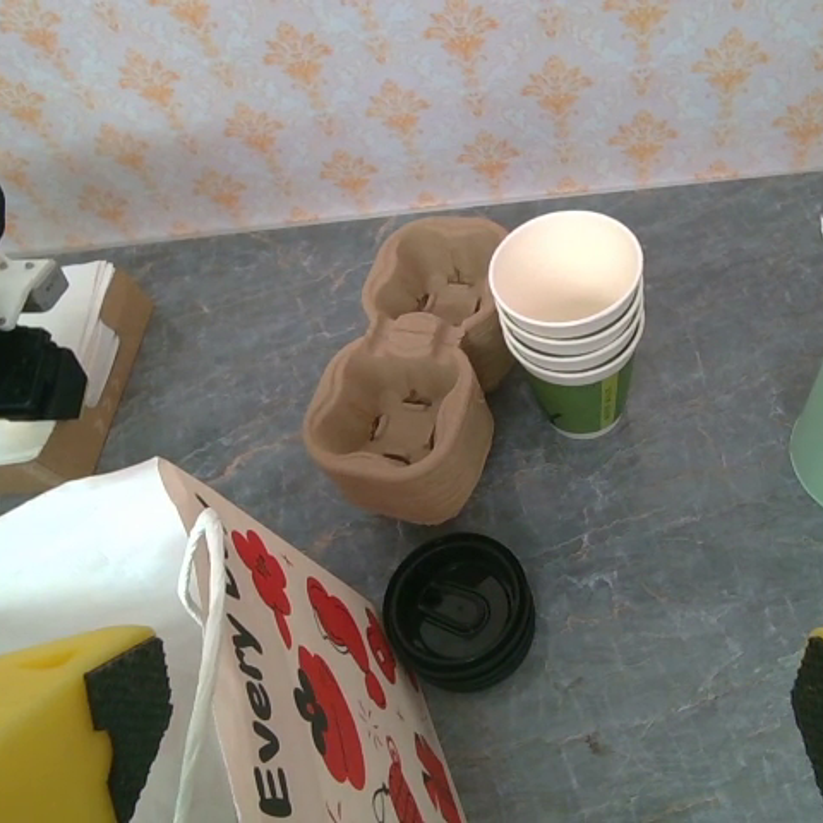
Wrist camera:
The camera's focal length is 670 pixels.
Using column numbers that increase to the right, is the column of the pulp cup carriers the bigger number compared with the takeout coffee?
no
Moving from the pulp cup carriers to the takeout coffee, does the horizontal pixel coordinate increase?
yes
